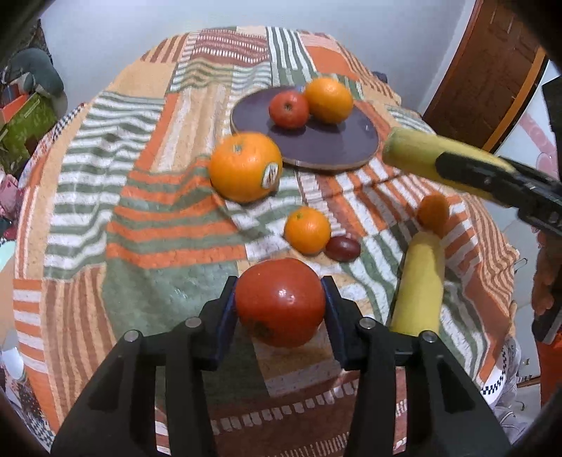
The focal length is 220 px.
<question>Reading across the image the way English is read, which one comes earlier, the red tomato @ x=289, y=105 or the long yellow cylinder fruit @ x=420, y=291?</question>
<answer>the red tomato</answer>
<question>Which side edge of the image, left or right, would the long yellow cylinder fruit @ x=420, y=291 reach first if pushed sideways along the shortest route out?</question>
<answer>right</answer>
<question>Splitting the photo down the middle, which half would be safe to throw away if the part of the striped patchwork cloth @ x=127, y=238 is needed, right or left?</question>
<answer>right</answer>
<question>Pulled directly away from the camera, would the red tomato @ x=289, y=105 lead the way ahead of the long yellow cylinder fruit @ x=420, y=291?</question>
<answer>yes</answer>
